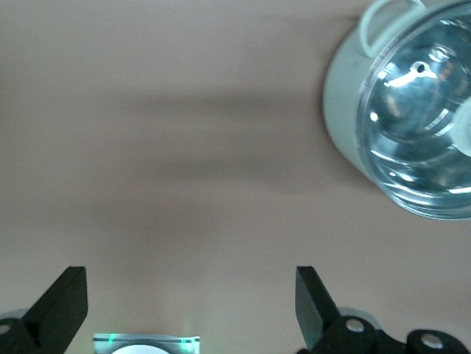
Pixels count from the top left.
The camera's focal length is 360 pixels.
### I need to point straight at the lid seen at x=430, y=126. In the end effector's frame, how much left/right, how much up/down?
You'd move 29.1 centimeters to the right and 5.4 centimeters up.

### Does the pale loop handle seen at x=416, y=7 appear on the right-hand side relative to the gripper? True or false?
true

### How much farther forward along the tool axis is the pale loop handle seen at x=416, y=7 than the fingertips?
21.6 centimeters forward.

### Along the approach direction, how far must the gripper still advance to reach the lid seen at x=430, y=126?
About 30.3 centimeters, forward only.

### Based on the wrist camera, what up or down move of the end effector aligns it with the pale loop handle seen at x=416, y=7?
Go 18.1 centimeters up.

